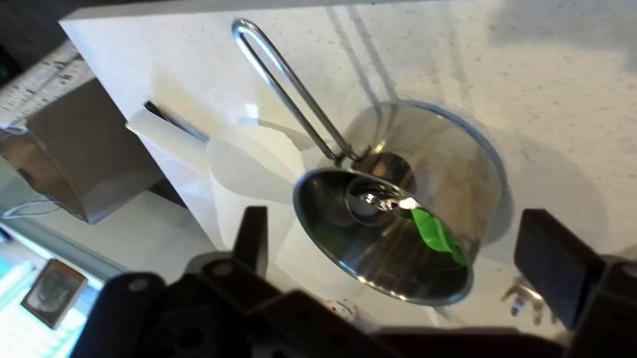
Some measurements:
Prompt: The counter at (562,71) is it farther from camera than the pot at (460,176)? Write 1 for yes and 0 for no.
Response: 0

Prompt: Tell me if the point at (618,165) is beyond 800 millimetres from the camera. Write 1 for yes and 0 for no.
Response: 0

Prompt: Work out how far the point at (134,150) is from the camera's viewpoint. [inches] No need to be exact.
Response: I'd estimate 36 inches.

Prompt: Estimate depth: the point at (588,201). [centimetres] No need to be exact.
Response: I'd say 40 centimetres.

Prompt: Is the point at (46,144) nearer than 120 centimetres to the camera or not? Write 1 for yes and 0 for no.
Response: 1

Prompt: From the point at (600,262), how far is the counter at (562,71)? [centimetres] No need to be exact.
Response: Straight line: 24 centimetres.

